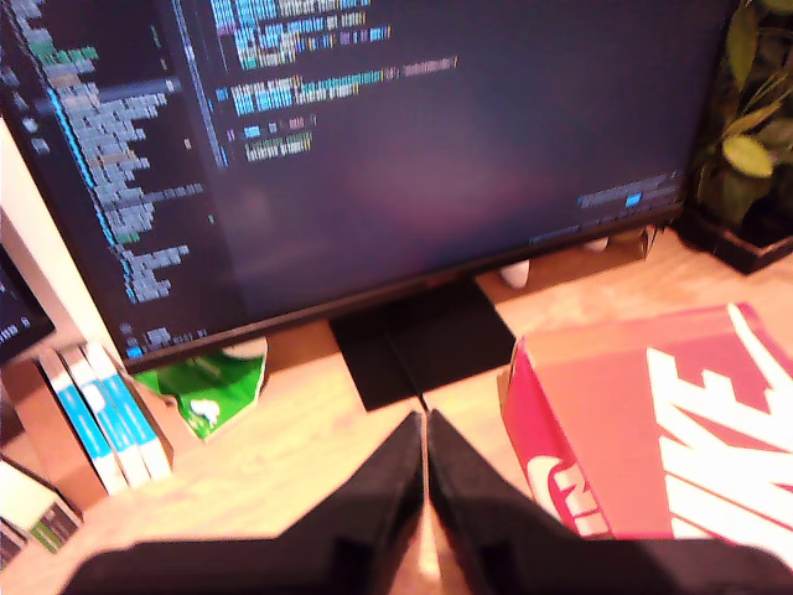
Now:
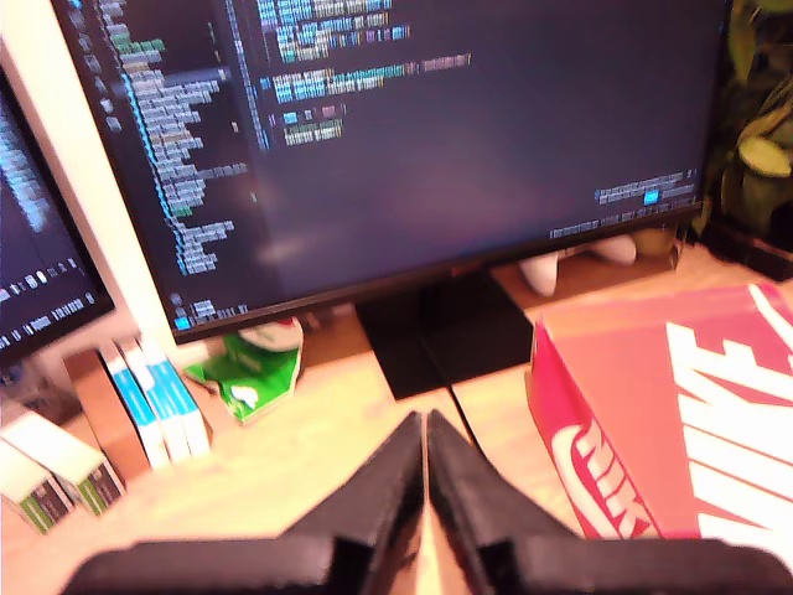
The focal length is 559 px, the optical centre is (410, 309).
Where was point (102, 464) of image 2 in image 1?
[55, 503]
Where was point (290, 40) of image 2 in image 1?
[251, 44]
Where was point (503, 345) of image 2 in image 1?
[476, 345]
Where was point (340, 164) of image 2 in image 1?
[309, 180]
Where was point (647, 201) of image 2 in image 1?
[629, 204]
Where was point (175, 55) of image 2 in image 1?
[111, 64]
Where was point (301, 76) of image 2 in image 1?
[264, 85]
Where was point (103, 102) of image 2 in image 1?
[25, 122]
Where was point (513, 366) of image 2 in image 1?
[486, 370]
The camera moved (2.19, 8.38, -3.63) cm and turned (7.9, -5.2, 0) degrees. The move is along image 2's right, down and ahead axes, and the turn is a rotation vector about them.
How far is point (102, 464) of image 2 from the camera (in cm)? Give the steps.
Same point in image 1: (55, 503)
Lens distortion: small
With the camera's turn undone = (55, 503) rotated by (-7.9, 5.2, 0) degrees = (105, 581)
Shift in y = 581 - 464 = 117 px
Pixels from centre = 581 - 309 = 272 px
Depth = (focal length * move down - pixels from centre * move ahead) / shift = (559 * 8.38 - 272 * (-3.63)) / 117 = (4684.42 - (-987.36)) / 117 = 5671.78 / 117 = 48.5 cm
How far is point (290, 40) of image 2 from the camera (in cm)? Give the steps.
Same point in image 1: (251, 44)
Lens distortion: small
With the camera's turn undone = (251, 44) rotated by (-7.9, 5.2, 0) degrees = (311, 137)
Shift in y = 137 - 40 = 97 px
Pixels from centre = 137 - 309 = -172 px
Depth = (focal length * move down - pixels from centre * move ahead) / shift = (559 * 8.38 - (-172) * (-3.63)) / 97 = (4684.42 - 624.36) / 97 = 4060.06 / 97 = 41.9 cm
